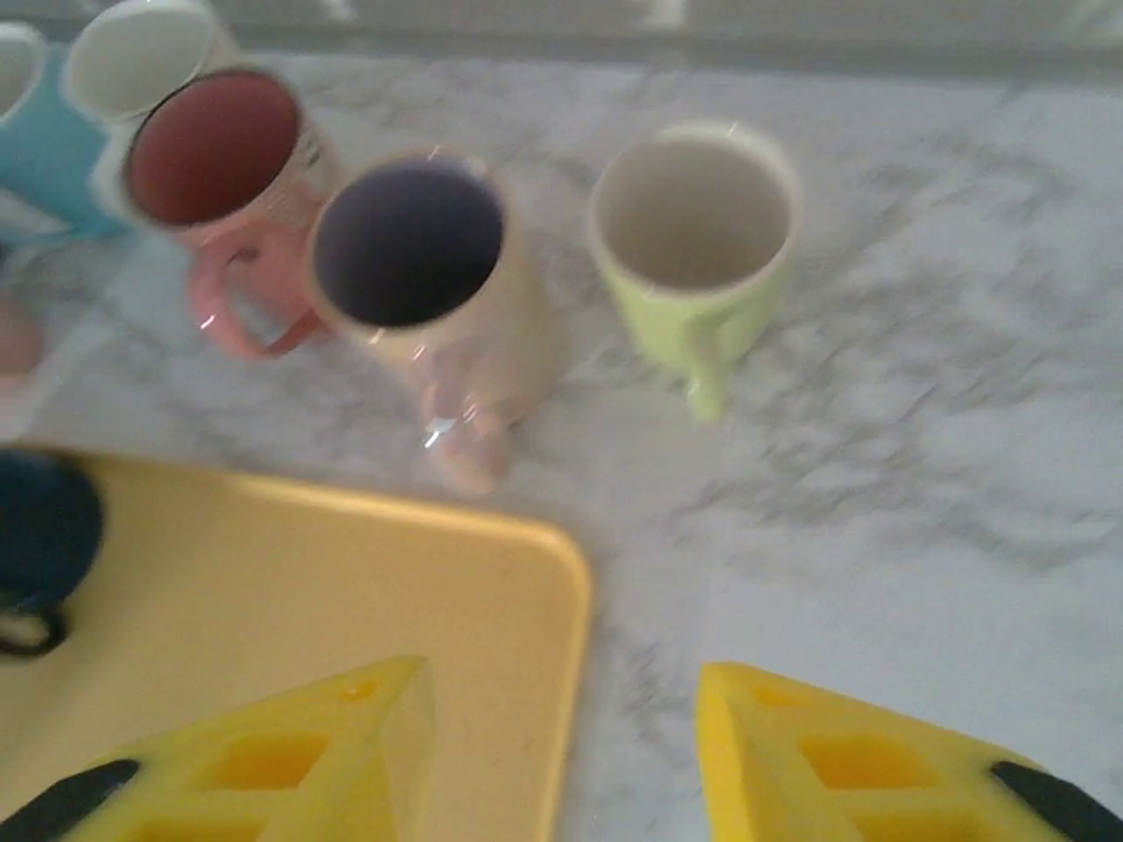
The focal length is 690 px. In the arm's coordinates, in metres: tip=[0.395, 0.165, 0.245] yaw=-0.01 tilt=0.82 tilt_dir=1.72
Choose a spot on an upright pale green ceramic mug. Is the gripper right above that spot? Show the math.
Upright pale green ceramic mug: pixel (690, 237)
Where the gripper would land: (655, 700)
Error right in the image: about 0.027 m
Error up in the image: about 0.193 m
Image right, in the arm's axes = (cos(yaw), sin(yaw)) = (cos(-0.01), sin(-0.01)) = (1.000, -0.010)
Image up, in the arm's axes = (-sin(yaw), cos(yaw)) = (0.010, 1.000)
Move = error right * image right + error up * image up = 0.027 * (1.000, -0.010) + 0.193 * (0.010, 1.000) = (0.029, 0.193) m
Goal = tip + move = (0.395, 0.165) + (0.029, 0.193) = (0.424, 0.358) m
Distance to move = sqrt(0.029^2 + 0.193^2) = 0.195 m
Lined up (within 0.02 m)? 0.195 >= 0.02, so no
